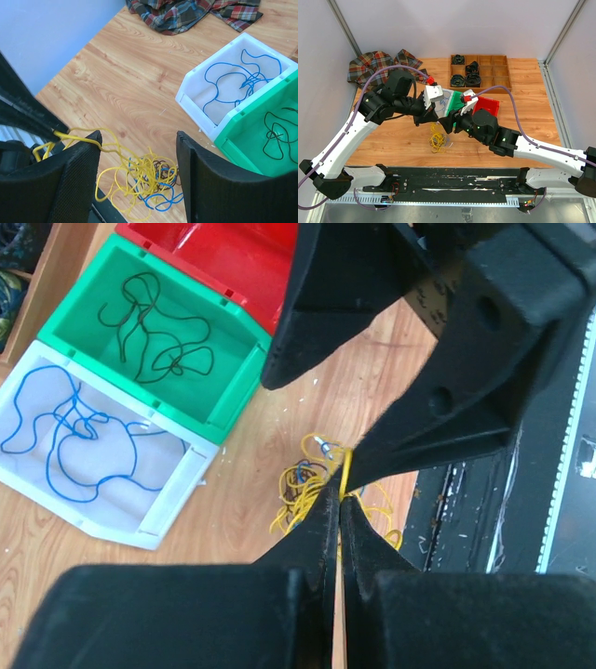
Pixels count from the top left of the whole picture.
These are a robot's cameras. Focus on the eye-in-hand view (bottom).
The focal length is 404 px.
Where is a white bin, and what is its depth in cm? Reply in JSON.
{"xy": [184, 496], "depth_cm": 39.7}
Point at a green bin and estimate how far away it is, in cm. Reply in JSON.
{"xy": [241, 389], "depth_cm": 40.4}
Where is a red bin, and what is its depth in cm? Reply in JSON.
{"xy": [220, 251], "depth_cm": 45.3}
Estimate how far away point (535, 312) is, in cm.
7.3
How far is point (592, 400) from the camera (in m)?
0.467
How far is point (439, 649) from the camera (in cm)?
3.1
